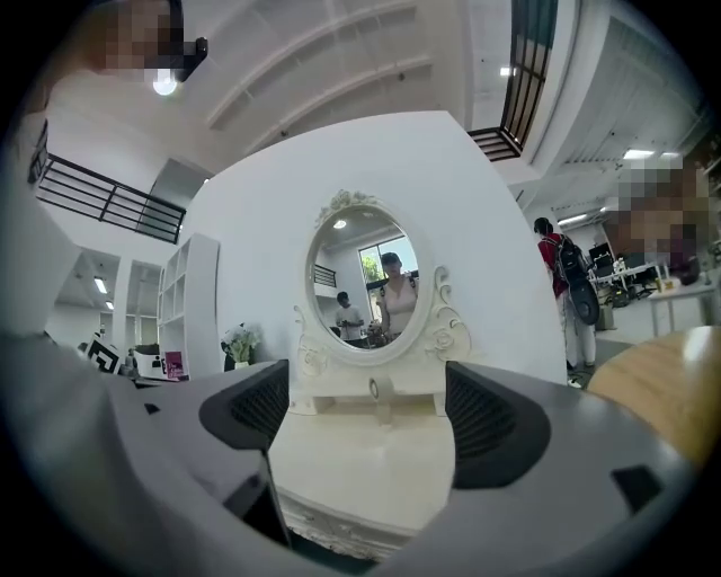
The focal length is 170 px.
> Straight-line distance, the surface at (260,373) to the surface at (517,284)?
Somewhere around 690 millimeters.
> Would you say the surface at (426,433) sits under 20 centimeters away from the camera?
No.
